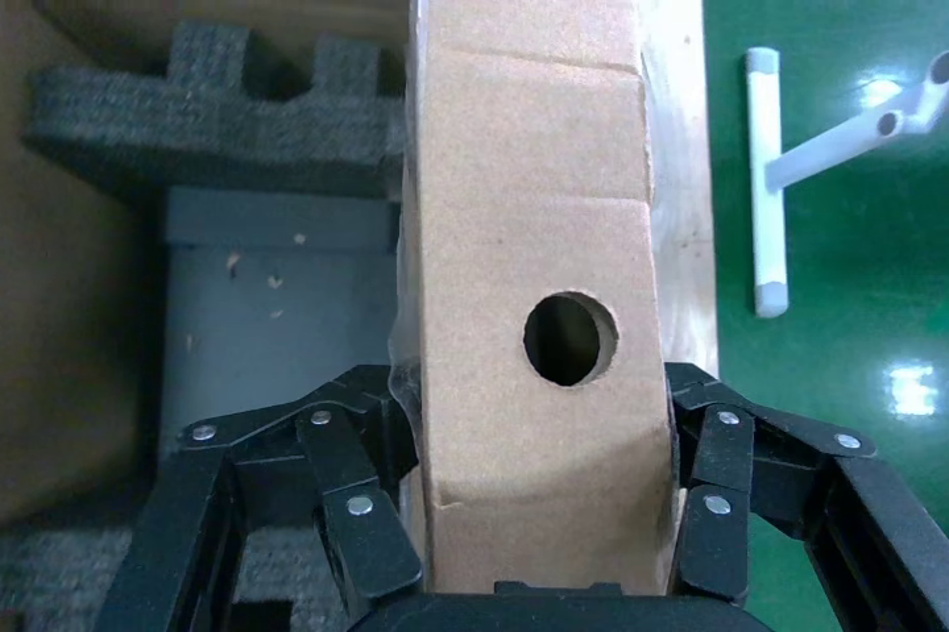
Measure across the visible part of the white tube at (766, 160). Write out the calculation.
Physical span ~ 55.0 cm
Endpoints: (762, 47), (772, 316)
Span in the image = sqrt((772 - 762)**2 + (316 - 47)**2) = 269 px
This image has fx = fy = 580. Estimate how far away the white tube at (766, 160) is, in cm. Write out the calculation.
Depth = focal length * physical span / span in the image = 580 * 55.0 / 269 = 118.6 cm
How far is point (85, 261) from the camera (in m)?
0.36
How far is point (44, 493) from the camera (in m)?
0.33
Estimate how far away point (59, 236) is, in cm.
34.6
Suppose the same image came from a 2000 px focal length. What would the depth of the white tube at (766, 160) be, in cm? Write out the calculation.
Depth = focal length * physical span / span in the image = 2000 * 55.0 / 269 = 408.9 cm
